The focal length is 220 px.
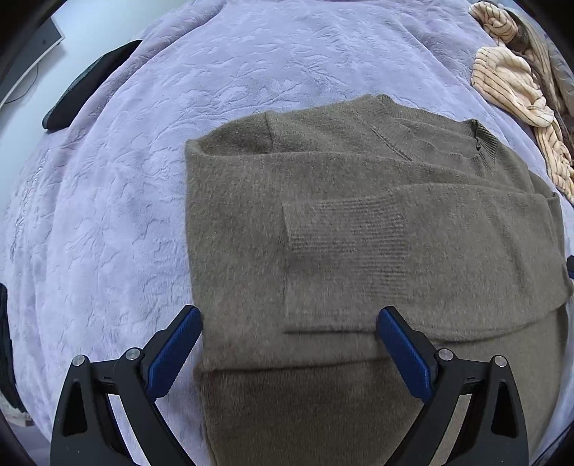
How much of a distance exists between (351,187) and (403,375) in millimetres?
121

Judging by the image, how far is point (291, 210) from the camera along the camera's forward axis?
5.67 inches

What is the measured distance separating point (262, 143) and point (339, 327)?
0.477ft

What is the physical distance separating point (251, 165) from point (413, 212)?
123mm

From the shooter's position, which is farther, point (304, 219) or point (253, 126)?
point (253, 126)

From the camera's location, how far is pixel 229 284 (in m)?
0.130

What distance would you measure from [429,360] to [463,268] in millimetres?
100

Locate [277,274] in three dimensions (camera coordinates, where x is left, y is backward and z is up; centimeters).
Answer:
(0.7, -13.1, -1.9)

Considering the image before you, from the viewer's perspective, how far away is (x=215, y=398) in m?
0.111

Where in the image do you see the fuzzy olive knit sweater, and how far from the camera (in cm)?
[359,222], 14.0 cm

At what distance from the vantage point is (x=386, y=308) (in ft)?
0.349

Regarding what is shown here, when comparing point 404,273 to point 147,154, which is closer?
point 404,273

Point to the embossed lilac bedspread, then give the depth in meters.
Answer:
[108, 215], 0.157 meters

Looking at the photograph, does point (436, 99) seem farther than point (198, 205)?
Yes

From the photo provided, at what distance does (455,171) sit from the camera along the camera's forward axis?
14.9cm

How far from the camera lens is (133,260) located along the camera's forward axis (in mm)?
143

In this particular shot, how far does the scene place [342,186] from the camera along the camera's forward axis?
14.8 centimetres

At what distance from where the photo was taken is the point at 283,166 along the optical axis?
6.11 inches

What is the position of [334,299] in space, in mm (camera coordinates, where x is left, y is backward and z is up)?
(-27, -126, -33)
